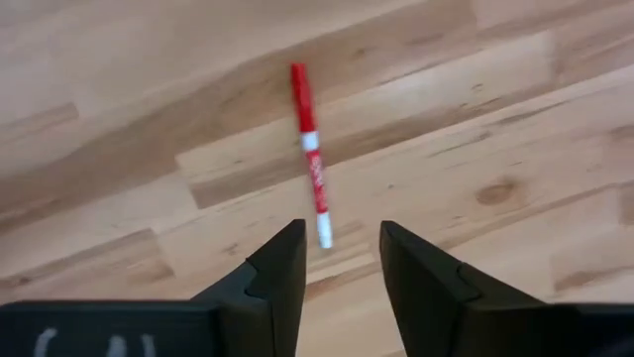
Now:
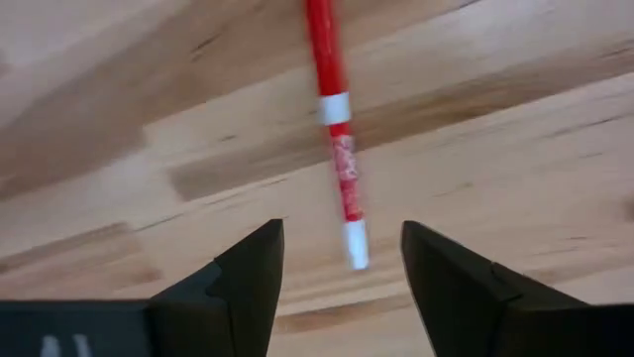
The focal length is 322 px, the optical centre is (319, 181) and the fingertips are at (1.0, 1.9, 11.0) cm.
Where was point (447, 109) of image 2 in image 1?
[376, 140]
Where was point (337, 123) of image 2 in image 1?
[311, 150]
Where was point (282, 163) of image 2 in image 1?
[273, 177]
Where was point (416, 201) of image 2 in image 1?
[362, 198]
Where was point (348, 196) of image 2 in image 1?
[318, 196]
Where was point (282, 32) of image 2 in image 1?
[278, 96]
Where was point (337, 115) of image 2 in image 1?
[311, 145]
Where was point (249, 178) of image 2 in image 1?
[250, 188]
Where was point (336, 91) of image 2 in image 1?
[312, 129]
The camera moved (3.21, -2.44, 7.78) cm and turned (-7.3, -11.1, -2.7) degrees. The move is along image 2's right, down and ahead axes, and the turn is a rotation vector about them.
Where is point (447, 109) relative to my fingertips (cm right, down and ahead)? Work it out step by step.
In image 1: (376, 140)
Lens distortion: small, but the shift is too small to rely on once the turn is undone
Depth: about 14.0 cm
Right of the camera = (x - centre x) * depth / focal length = (447 - 319) * 14.0 / 322 = 5.6 cm
Down from the camera = (y - centre y) * depth / focal length = (109 - 181) * 14.0 / 322 = -3.1 cm
Offset = (right, down, depth) - fingertips = (5.6, -3.1, 14.0) - (1.0, 1.9, 11.0) = (4.6, -5.0, 3.0) cm
Would the fingertips close on that exact spot? no
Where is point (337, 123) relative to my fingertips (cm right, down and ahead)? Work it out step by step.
In image 1: (311, 150)
Lens distortion: small
With the camera's turn undone = (311, 150) rotated by (7.3, 11.1, 2.7) degrees = (377, 108)
Disparity in x = 377 - 337 = 40 px
Pixels from centre = 377 - 319 = 58 px
Depth = (focal length * move right - pixels from centre * move ahead) / disparity = (322 * 3.21 - 58 * 7.78) / 40 = (1033.62 - 451.24) / 40 = 582.38 / 40 = 14.6 cm
Right of the camera = (x - centre x) * depth / focal length = (337 - 319) * 14.6 / 322 = 0.8 cm
Down from the camera = (y - centre y) * depth / focal length = (123 - 181) * 14.6 / 322 = -2.6 cm
Offset = (right, down, depth) - fingertips = (0.8, -2.6, 14.6) - (1.0, 1.9, 11.0) = (-0.2, -4.5, 3.6) cm
Would the fingertips close on that exact spot? no
